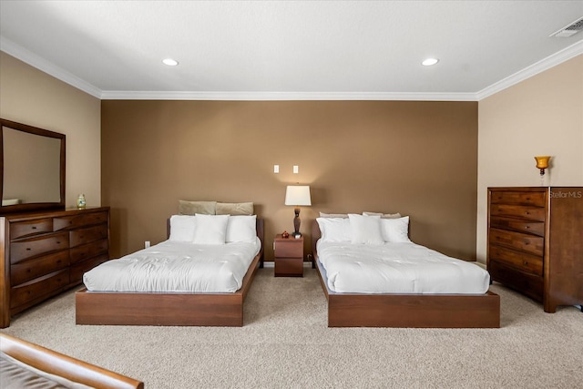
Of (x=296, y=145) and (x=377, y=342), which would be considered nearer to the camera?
(x=377, y=342)

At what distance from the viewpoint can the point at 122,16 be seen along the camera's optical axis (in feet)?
7.86

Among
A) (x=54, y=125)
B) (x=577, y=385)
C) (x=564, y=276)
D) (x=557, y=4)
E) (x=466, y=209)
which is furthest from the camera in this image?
(x=466, y=209)

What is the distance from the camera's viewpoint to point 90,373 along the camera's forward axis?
0.84 meters

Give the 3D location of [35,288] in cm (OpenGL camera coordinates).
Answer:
(-257, -94, -270)

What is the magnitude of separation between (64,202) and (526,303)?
5708 millimetres

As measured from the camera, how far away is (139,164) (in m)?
4.33

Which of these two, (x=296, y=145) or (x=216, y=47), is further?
(x=296, y=145)

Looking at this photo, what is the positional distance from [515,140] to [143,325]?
16.3 feet

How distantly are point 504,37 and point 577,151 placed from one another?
1.48 m

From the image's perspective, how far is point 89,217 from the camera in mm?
3484

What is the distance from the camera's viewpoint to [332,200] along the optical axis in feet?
14.3

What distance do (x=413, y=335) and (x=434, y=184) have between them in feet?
9.11

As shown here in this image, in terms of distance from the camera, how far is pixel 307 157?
4.34m

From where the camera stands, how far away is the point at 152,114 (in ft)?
14.2

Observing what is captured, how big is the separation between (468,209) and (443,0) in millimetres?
3271

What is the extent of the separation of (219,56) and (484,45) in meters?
2.86

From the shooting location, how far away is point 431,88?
406 cm

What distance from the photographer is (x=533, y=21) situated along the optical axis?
2.44 meters

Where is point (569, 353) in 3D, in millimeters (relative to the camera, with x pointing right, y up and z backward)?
(2125, -1217, -2055)

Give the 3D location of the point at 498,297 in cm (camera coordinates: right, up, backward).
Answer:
(184, -91, -239)

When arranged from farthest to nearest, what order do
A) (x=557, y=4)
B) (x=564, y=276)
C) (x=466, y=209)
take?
(x=466, y=209), (x=564, y=276), (x=557, y=4)
